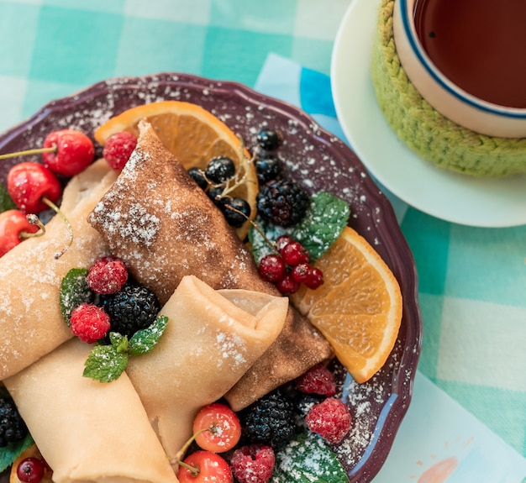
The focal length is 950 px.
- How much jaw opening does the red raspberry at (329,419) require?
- 1.8 cm
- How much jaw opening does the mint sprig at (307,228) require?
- 2.6 cm
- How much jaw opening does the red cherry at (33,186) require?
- 2.4 cm
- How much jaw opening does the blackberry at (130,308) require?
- 2.2 cm
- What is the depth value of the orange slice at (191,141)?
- 41.7 cm
